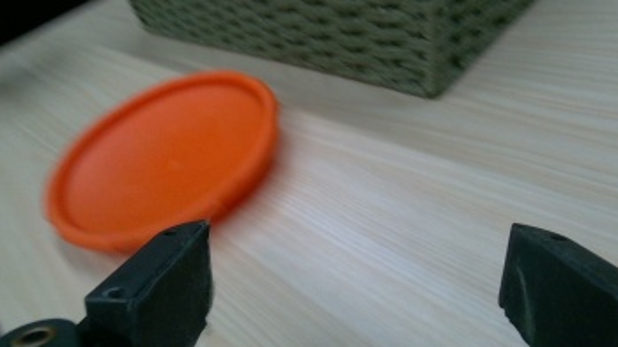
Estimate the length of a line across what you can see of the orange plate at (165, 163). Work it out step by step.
Real span ≈ 14.0 cm
Opposite edges: (47, 206), (275, 117)
Span in pixels = √((275 − 47)² + (206 − 117)²) = 245 px
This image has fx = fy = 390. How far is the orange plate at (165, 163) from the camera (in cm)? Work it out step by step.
Depth = focal length × real span ÷ span in pixels = 390 × 14.0 ÷ 245 = 22.3 cm
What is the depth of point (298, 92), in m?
0.273
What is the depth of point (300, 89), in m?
0.277
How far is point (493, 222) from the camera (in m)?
0.166
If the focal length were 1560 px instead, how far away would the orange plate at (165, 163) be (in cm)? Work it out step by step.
Depth = focal length × real span ÷ span in pixels = 1560 × 14.0 ÷ 245 = 89.1 cm
